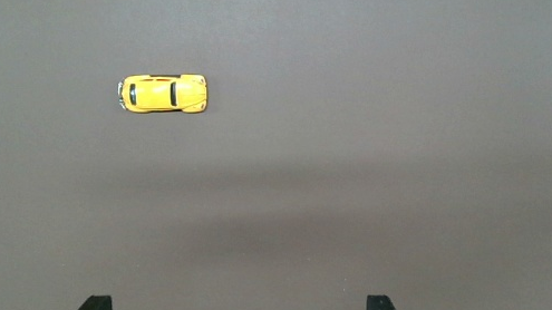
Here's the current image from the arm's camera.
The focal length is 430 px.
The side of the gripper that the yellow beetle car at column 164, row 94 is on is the left.
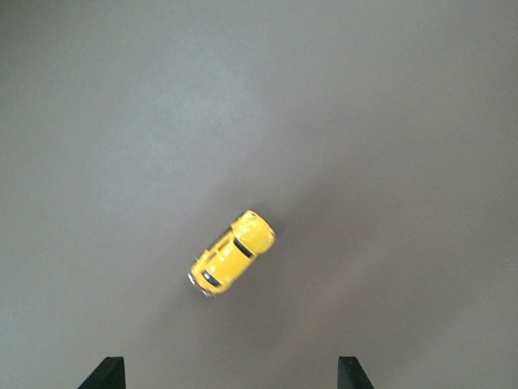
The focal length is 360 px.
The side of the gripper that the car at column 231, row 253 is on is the left.
